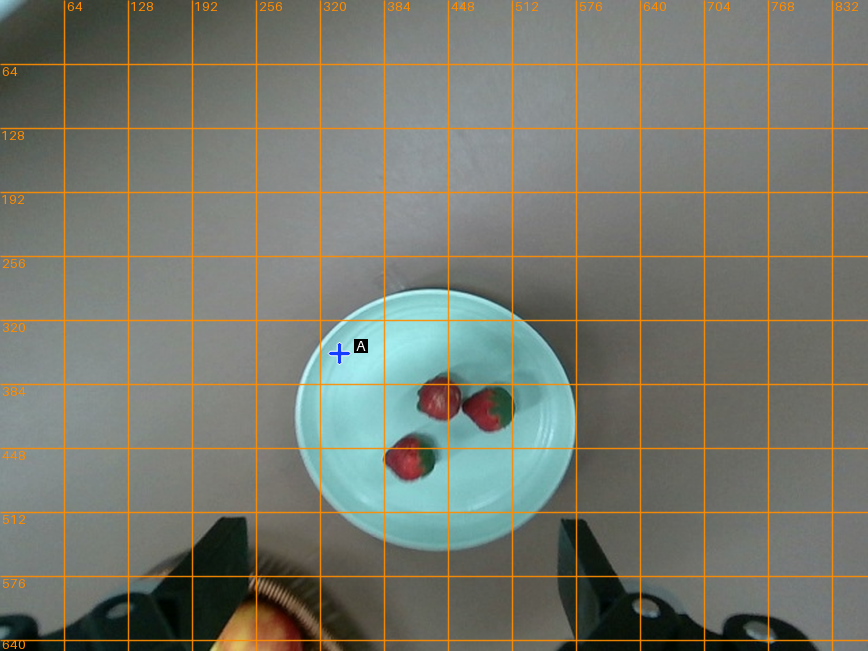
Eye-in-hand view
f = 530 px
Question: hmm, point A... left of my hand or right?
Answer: left

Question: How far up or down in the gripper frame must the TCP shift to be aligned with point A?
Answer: up: 2.8 cm

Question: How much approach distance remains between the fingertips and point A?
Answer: approx. 21.3 cm

